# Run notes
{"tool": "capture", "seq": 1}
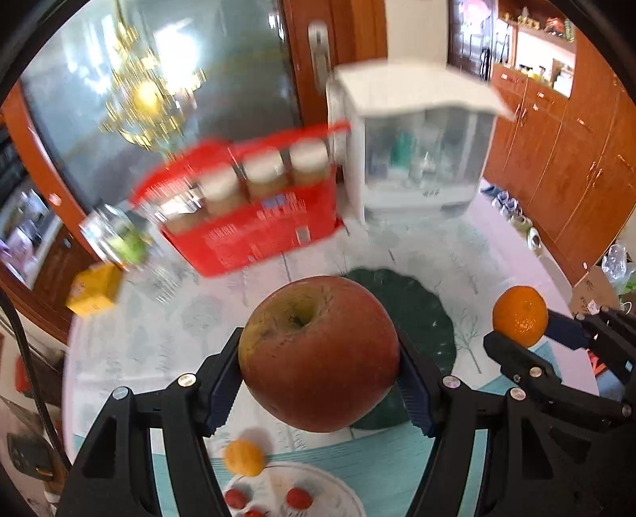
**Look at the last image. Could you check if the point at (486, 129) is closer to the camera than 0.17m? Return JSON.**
{"value": false}

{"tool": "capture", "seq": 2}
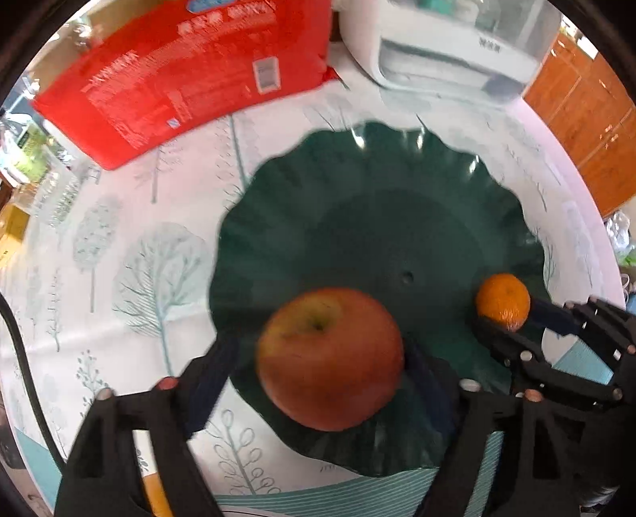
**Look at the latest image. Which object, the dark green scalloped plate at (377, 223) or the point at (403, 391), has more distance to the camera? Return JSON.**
{"value": "dark green scalloped plate at (377, 223)"}

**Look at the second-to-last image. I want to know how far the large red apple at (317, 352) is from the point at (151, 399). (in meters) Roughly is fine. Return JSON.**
{"value_m": 0.06}

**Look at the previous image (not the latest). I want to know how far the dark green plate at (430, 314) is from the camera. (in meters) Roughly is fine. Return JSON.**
{"value_m": 0.33}

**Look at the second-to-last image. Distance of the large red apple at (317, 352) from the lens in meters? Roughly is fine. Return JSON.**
{"value_m": 0.08}

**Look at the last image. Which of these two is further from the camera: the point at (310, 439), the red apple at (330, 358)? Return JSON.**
{"value": "point at (310, 439)"}

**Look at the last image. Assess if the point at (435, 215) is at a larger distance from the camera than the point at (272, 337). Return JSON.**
{"value": true}

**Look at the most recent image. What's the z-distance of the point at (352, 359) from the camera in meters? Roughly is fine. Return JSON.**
{"value_m": 0.08}

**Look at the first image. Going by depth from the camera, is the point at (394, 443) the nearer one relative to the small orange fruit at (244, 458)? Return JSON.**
{"value": false}

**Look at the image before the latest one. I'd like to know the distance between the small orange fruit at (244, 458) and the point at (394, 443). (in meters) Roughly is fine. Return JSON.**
{"value_m": 0.19}

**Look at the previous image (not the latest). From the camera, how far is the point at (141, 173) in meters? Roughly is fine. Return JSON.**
{"value_m": 0.43}

